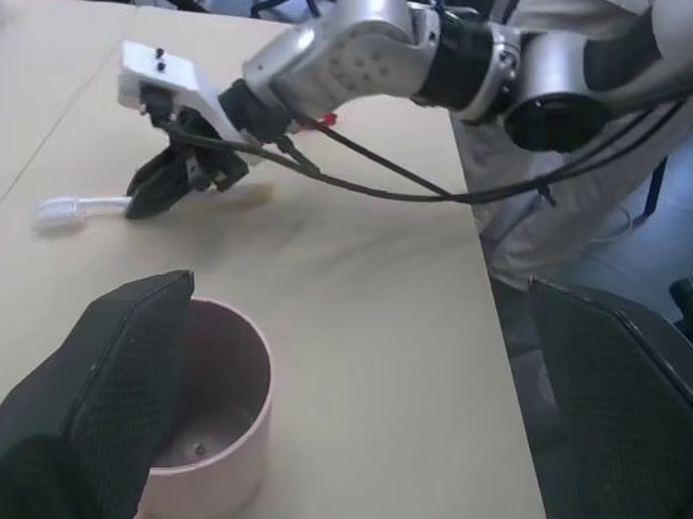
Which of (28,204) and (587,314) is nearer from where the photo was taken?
(587,314)

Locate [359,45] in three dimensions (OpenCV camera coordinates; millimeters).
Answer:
(8, -141, 325)

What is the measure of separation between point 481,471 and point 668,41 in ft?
0.933

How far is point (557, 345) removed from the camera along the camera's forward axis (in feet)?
0.298

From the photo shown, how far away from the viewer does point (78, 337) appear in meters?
0.069

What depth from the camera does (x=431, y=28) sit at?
333mm

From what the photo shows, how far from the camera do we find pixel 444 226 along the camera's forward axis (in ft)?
1.396

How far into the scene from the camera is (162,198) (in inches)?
15.17

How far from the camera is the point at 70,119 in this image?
0.477m

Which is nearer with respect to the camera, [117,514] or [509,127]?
[117,514]

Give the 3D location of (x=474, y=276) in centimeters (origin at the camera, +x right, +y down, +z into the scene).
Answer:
(10.0, 1.3, 39.4)

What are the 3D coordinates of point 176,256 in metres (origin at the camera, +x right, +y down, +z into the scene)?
(-0.131, -0.002, 0.374)

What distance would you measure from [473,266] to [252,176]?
8.12 inches

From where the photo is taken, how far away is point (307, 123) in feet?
1.246

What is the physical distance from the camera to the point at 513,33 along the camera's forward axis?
36.2 centimetres

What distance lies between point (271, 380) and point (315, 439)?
0.097m

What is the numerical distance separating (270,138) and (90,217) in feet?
0.530

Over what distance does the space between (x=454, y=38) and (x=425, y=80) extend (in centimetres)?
3.3

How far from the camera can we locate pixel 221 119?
0.353 meters

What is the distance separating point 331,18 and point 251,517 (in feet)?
1.030
